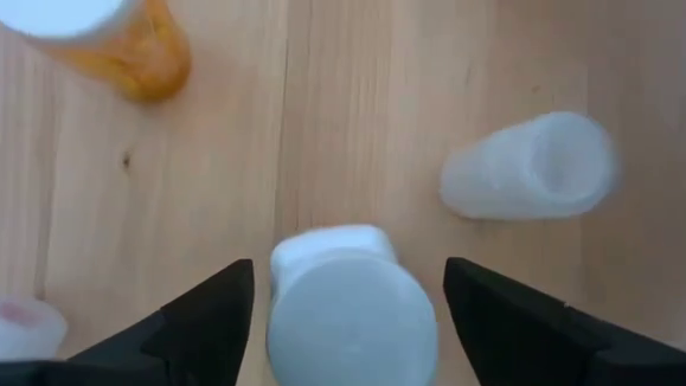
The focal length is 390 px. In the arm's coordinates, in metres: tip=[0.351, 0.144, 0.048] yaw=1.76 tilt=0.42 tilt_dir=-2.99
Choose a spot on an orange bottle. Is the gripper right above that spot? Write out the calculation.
Orange bottle: pixel (121, 43)
Spot straight below the gripper: (358, 278)
Gap right in the image ~ -0.072 m
Gap up in the image ~ 0.070 m
Image right, in the arm's axes = (cos(yaw), sin(yaw)) = (cos(1.76), sin(1.76)) = (-0.188, 0.982)
Image up, in the arm's axes = (-sin(yaw), cos(yaw)) = (-0.982, -0.188)
Move = gap right * image right + gap up * image up = -0.072 * (-0.188, 0.982) + 0.070 * (-0.982, -0.188) = (-0.055, -0.084) m
New position = tip + move = (0.351, 0.144) + (-0.055, -0.084) = (0.296, 0.060) m
Distance to move = sqrt((-0.055)**2 + (-0.084)**2) = 0.100 m
Lined up (within 0.02 m)? 0.100 >= 0.02, so no
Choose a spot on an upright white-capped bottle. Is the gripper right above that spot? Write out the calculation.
Upright white-capped bottle: pixel (351, 326)
Spot straight below the gripper: (358, 278)
Gap right in the image ~ -0.004 m
Gap up in the image ~ -0.007 m
Image right, in the arm's axes = (cos(yaw), sin(yaw)) = (cos(1.76), sin(1.76)) = (-0.188, 0.982)
Image up, in the arm's axes = (-sin(yaw), cos(yaw)) = (-0.982, -0.188)
Move = gap right * image right + gap up * image up = -0.004 * (-0.188, 0.982) + (-0.007) * (-0.982, -0.188) = (0.008, -0.003) m
New position = tip + move = (0.351, 0.144) + (0.008, -0.003) = (0.359, 0.141) m
Distance to move = sqrt(0.008**2 + (-0.003)**2) = 0.009 m
Lined up (within 0.02 m)? 0.009 < 0.02, so yes
